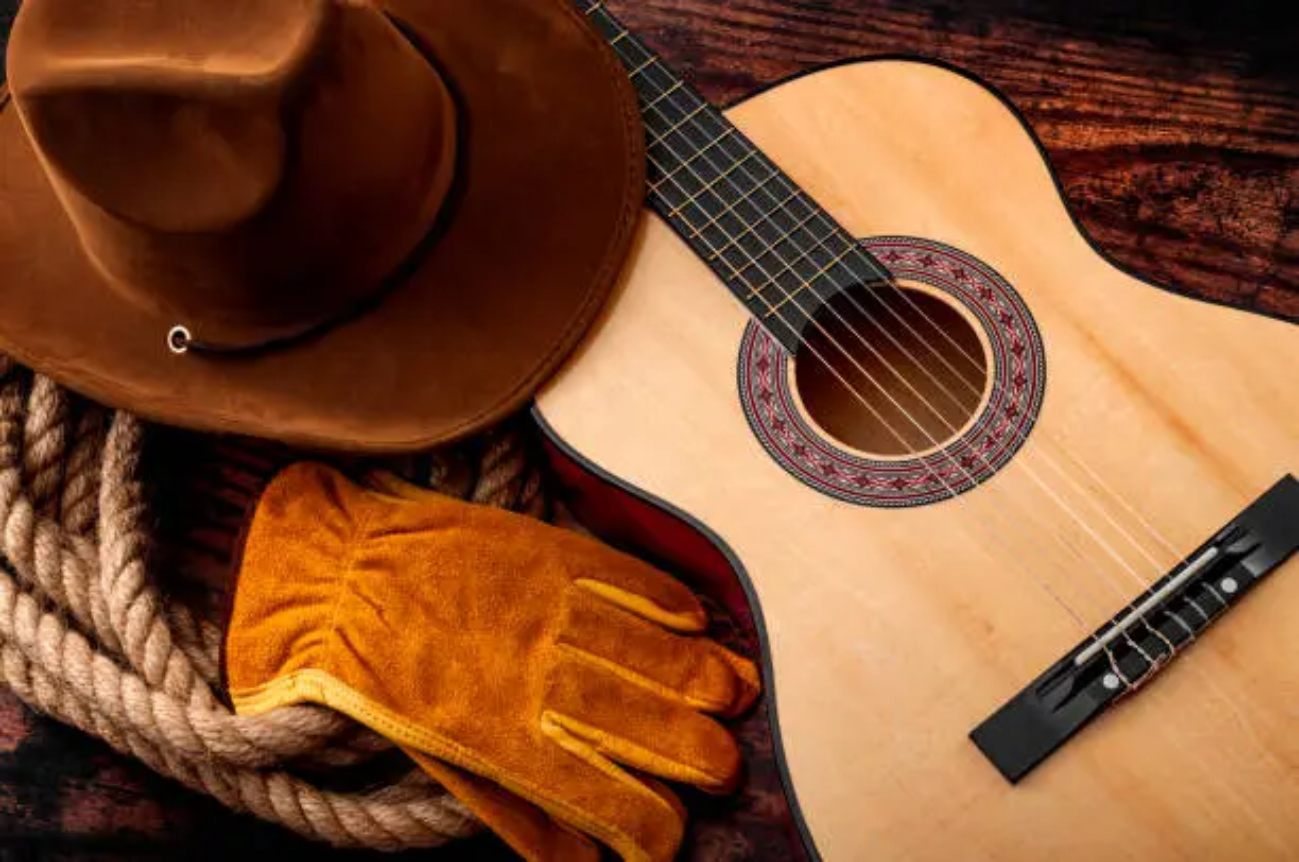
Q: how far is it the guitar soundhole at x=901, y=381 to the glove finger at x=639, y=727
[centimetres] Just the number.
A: 20.3
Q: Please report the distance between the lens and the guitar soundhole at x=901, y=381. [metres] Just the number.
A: 0.915
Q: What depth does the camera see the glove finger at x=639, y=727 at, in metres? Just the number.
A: 0.856
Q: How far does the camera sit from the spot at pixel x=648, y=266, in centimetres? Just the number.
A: 90.1
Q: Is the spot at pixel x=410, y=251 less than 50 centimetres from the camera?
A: no
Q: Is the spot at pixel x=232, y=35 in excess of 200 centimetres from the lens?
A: no
